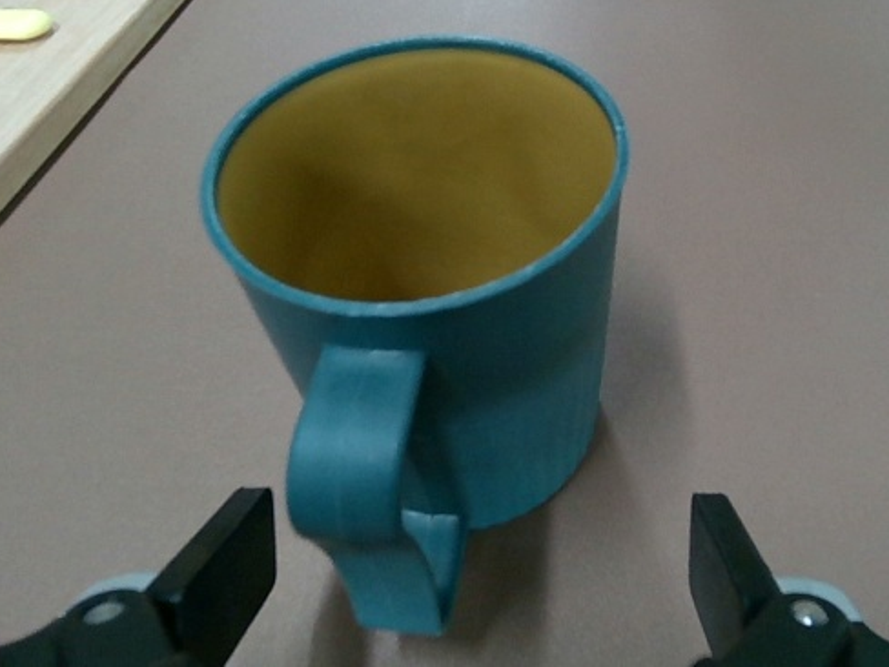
how much the gripper must go left-right, up-down and front-back for touching the cup @ (408, 203)? Round it. Answer: 2 cm left; 7 cm up; 3 cm forward.
Left or right: where is the handle @ (398, 556) relative to the jaws? Answer: Left.
The handle @ (398, 556) — depth? Round it. Answer: Approx. 12 cm.
